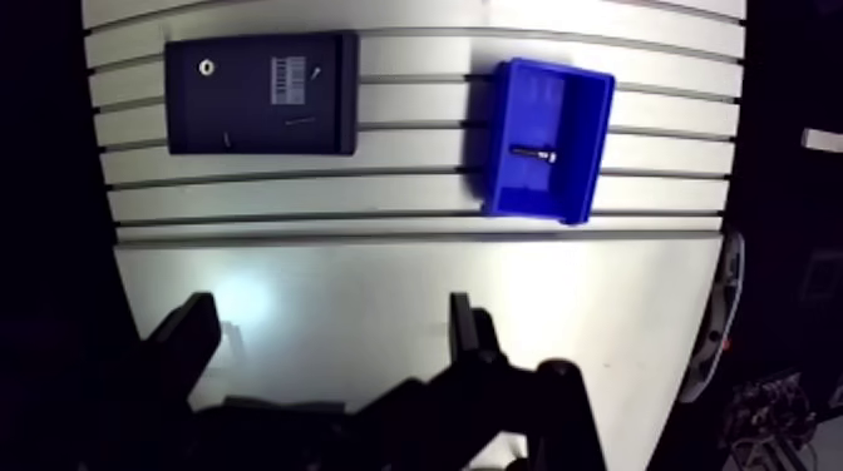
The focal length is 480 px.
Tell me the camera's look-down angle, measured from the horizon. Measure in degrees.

69°

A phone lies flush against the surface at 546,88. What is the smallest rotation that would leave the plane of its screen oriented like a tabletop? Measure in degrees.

2°

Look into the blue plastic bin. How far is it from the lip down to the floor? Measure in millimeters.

72 mm

